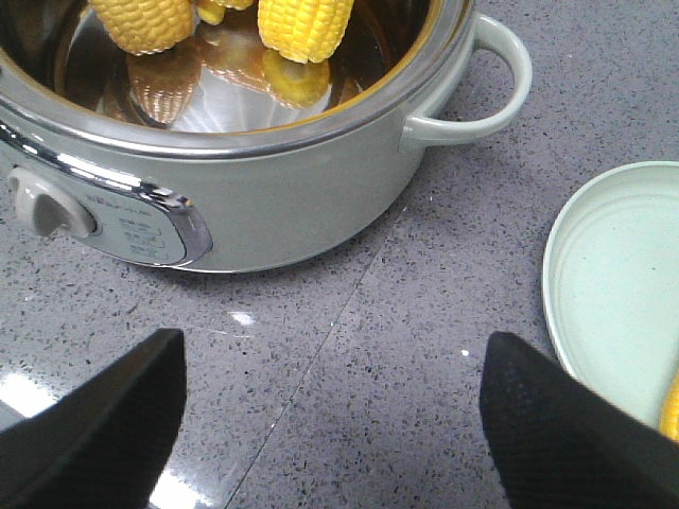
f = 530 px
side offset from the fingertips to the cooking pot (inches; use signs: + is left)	2.1
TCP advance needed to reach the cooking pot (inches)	3.6
